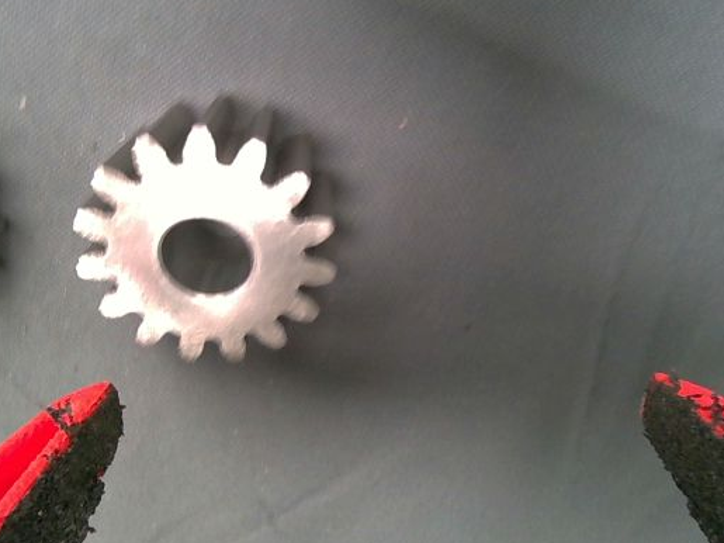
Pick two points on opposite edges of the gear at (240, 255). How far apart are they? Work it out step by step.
Real size ≈ 3.6 cm
Opposite edges: (115, 211), (323, 284)
Size in the image = √((323 - 115)² + (284 - 211)²) = 220 px
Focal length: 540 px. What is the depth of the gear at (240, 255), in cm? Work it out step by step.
Depth = focal length · real size / size in the image = 540 · 3.6 / 220 = 8.8 cm
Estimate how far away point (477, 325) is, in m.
0.128
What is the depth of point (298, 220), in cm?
8.8
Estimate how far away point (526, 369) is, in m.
0.134
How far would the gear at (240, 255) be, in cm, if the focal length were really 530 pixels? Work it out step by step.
Depth = focal length · real size / size in the image = 530 · 3.6 / 220 = 8.7 cm
